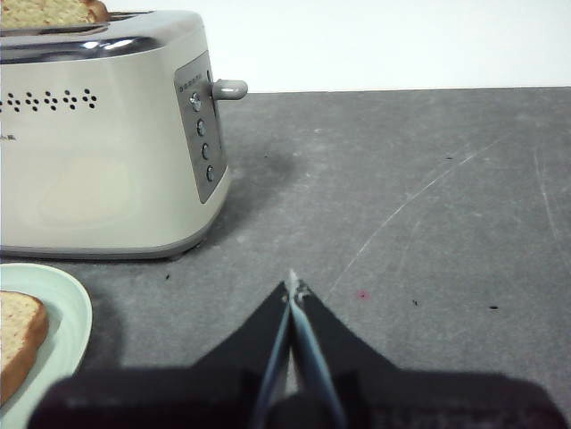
### need distance the point at (x=377, y=90) to the point at (x=401, y=162)
Measure in millimeters. Number only.
299

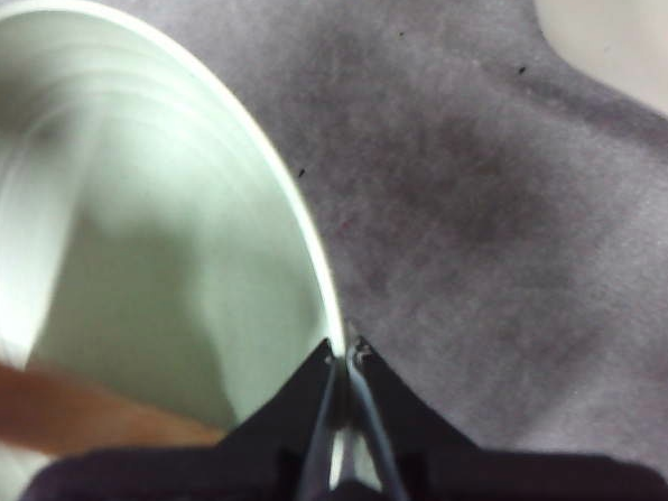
### need distance the point at (x=287, y=178) to the point at (x=160, y=15)
Measure in millimeters. Number only.
318

